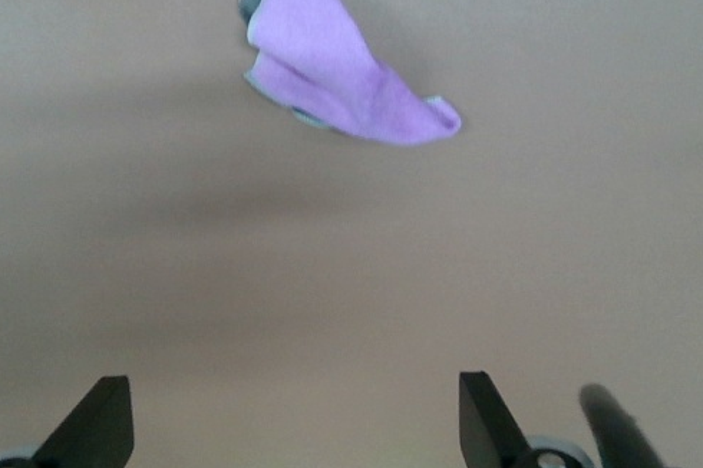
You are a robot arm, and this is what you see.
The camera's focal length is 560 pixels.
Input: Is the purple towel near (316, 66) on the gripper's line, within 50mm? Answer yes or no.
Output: No.
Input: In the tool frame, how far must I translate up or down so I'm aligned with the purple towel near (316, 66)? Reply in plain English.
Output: The up/down move of the end effector in its own frame that lines it up with the purple towel near (316, 66) is 0.116m up.
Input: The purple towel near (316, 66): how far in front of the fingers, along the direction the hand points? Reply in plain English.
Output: Measured along the approach axis, the fingertips are short of the purple towel near (316, 66) by 0.308m.
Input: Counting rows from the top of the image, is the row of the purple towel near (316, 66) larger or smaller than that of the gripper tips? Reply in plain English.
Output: The row number is smaller for the purple towel near (316, 66).
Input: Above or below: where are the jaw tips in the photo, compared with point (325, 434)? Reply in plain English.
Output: The jaw tips appear above point (325, 434) in the photo.
